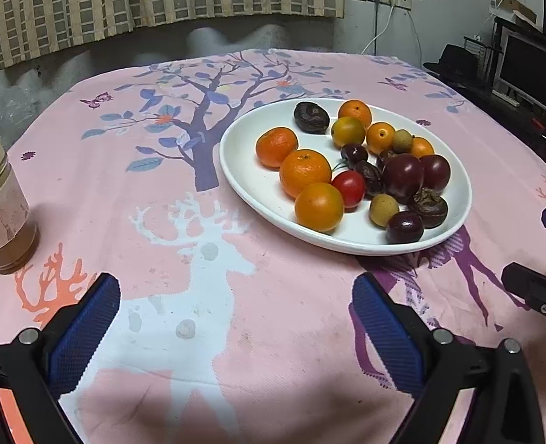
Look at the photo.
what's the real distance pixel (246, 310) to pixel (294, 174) roughly 113 millimetres
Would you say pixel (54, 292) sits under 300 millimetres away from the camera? yes
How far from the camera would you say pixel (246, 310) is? roughly 180 millimetres
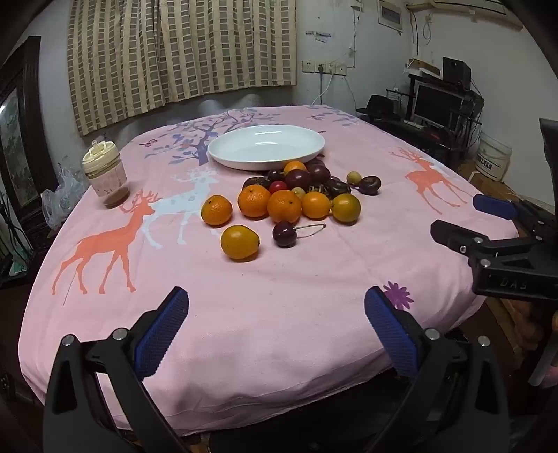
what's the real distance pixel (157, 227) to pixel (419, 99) roughly 1850 millimetres
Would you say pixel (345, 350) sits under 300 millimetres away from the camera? yes
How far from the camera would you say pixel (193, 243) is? roughly 255 millimetres
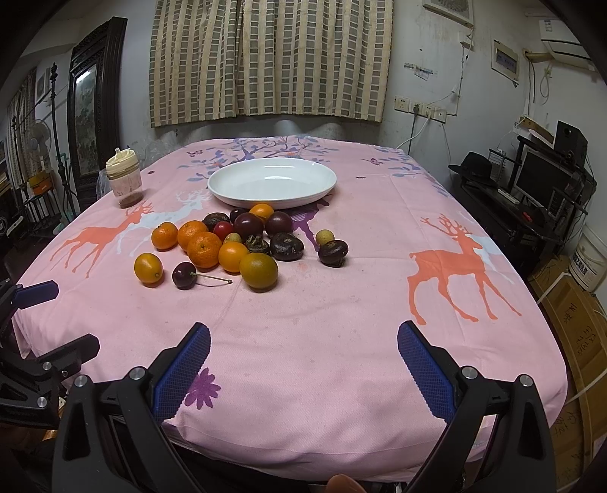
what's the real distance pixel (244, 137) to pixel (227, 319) roughly 1326 millimetres
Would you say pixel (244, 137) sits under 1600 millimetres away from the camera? yes
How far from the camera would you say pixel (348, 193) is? roughly 456 millimetres
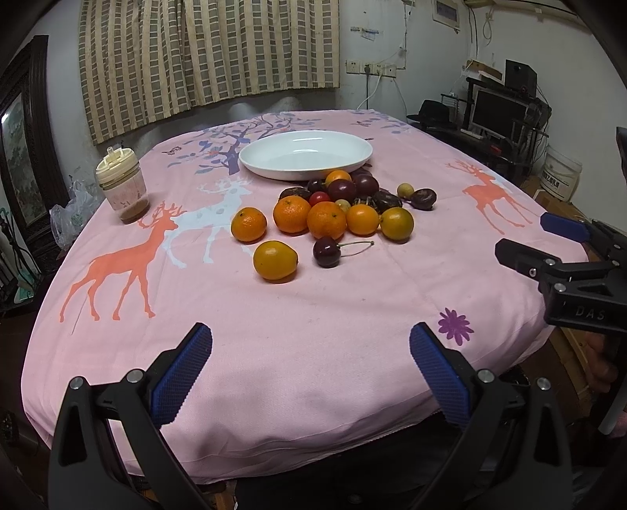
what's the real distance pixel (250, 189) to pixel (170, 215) roughly 137 millimetres
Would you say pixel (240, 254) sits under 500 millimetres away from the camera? yes
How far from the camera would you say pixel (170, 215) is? roughly 330 millimetres
